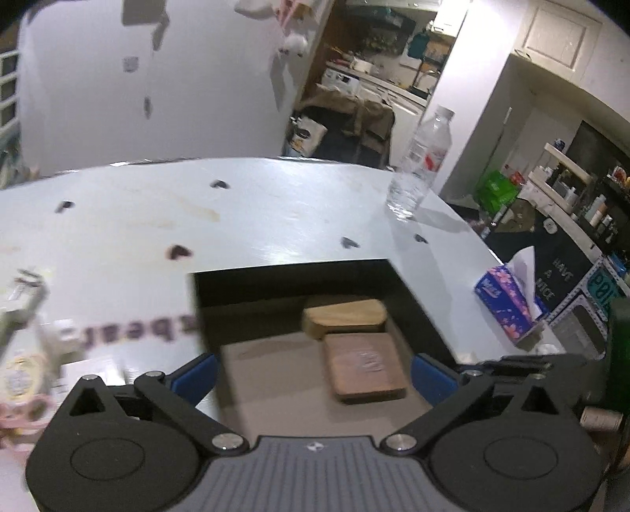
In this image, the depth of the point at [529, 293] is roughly 34.1 cm.
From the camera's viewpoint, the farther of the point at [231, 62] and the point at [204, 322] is the point at [231, 62].
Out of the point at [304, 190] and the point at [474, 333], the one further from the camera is the point at [304, 190].
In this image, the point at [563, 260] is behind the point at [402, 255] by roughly 63.4 cm.
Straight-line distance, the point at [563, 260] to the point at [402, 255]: 127.9 cm.
